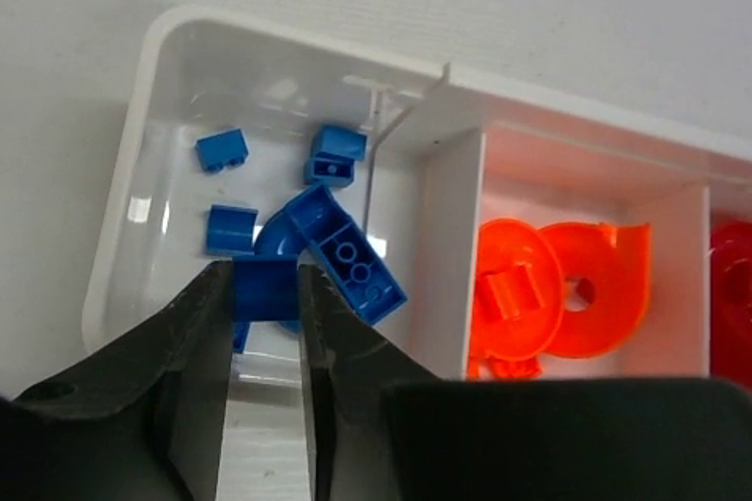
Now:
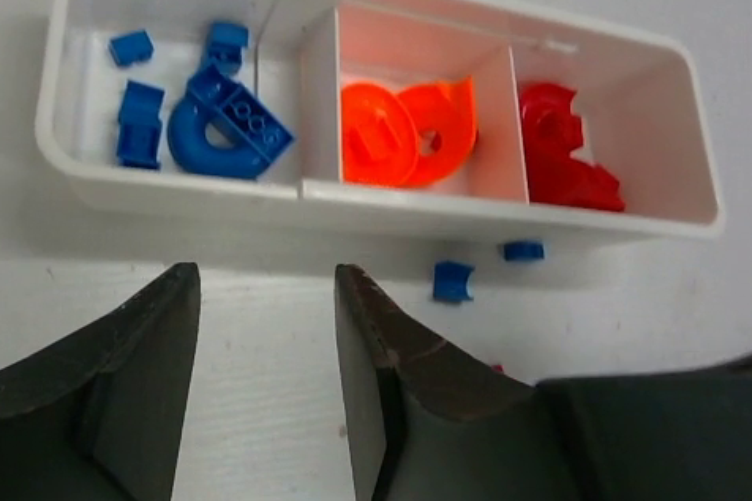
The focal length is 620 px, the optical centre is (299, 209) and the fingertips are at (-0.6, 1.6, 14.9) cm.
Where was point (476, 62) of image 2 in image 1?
[654, 193]
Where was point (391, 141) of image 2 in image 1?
[530, 298]
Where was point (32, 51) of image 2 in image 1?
[107, 143]
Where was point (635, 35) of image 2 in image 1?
out of view
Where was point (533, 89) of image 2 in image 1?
[722, 230]
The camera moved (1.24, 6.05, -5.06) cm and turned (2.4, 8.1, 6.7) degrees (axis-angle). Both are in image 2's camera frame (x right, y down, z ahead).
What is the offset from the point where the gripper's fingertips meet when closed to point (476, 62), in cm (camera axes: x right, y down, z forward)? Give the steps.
Match in image 1: (654, 193)
Lens distortion: small
With the camera's turn undone = (654, 193) rotated by (-2.4, -8.1, -6.7) degrees = (543, 186)
Parallax in y = 186 - 62 = 124 px
Pixels from centre = 186 - 209 = -23 px
Depth = (focal length · move down - pixels from centre · move ahead) / parallax = (620 · 6.05 - (-23) · (-5.06)) / 124 = (3751 - 116.38) / 124 = 3634.62 / 124 = 29.3 cm
Right of the camera = (x - centre x) · depth / focal length = (476 - 299) · 29.3 / 620 = 8.4 cm
Down from the camera = (y - centre y) · depth / focal length = (62 - 209) · 29.3 / 620 = -6.9 cm
Offset = (right, down, depth) - fingertips = (8.4, -6.9, 29.3) - (-0.6, 1.6, 14.9) = (9.0, -8.5, 14.4) cm
If I closed now, would that point be between the fingertips? no
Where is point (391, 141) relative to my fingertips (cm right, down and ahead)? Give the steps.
Match in image 1: (530, 298)
Lens distortion: small
With the camera's turn undone = (530, 298) rotated by (-2.4, -8.1, -6.7) degrees = (446, 299)
Parallax in y = 299 - 141 = 158 px
Pixels from centre = 299 - 209 = 90 px
Depth = (focal length · move down - pixels from centre · move ahead) / parallax = (620 · 6.05 - 90 · (-5.06)) / 158 = (3751 - (-455.4)) / 158 = 4206.4 / 158 = 26.6 cm
Right of the camera = (x - centre x) · depth / focal length = (391 - 299) · 26.6 / 620 = 3.9 cm
Down from the camera = (y - centre y) · depth / focal length = (141 - 209) · 26.6 / 620 = -2.9 cm
Offset = (right, down, depth) - fingertips = (3.9, -2.9, 26.6) - (-0.6, 1.6, 14.9) = (4.5, -4.5, 11.7) cm
If I closed now, would that point be between the fingertips? no
